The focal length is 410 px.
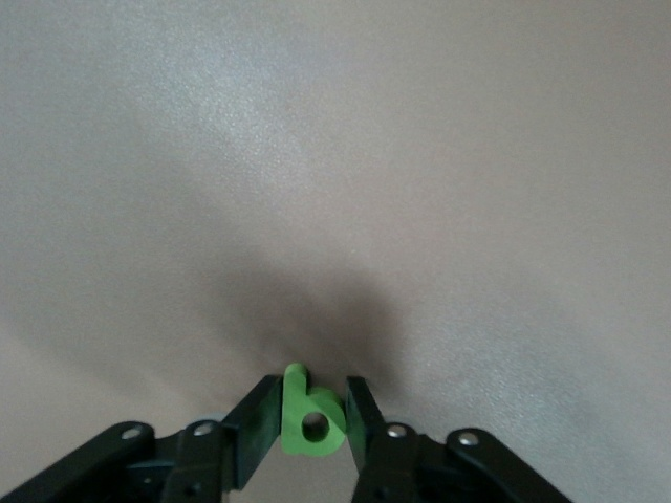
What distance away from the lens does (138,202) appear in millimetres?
144

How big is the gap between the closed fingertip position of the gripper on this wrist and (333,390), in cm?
1.9

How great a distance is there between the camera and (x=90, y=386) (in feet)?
0.50

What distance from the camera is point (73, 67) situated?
0.14 metres

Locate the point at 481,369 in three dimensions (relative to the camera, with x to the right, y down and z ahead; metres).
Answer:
(0.053, 0.042, 0.152)

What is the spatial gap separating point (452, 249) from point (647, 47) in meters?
0.10

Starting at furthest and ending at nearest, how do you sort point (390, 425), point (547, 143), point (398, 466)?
1. point (547, 143)
2. point (390, 425)
3. point (398, 466)

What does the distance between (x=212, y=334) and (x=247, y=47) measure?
4.03 inches

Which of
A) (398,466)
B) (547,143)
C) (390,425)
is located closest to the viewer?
(398,466)

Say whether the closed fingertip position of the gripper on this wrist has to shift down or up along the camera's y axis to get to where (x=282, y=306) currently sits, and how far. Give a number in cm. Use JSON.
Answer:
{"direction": "up", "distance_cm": 4.4}

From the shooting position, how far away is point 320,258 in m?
0.15

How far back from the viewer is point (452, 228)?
0.478ft

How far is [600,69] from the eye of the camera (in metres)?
0.14

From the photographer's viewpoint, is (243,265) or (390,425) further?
(243,265)

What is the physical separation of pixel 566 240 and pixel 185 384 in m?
0.15

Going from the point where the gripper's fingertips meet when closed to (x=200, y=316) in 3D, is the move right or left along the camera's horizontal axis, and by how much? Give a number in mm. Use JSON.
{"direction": "left", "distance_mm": 40}

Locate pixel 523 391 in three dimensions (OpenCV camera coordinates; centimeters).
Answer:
(7.0, 5.1, 15.3)

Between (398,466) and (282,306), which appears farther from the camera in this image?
(282,306)

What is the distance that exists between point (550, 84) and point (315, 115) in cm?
8.3

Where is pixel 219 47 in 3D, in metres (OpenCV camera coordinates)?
(-0.041, -0.071, 0.138)

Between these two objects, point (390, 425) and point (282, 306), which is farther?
point (282, 306)

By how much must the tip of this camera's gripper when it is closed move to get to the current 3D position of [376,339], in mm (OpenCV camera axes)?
(24, -32, -14)

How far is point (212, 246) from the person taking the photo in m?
0.15

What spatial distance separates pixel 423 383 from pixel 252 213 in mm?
89

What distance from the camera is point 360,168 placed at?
14.3 centimetres

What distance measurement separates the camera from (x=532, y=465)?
15.6 centimetres

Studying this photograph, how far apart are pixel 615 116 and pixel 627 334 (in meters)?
0.08
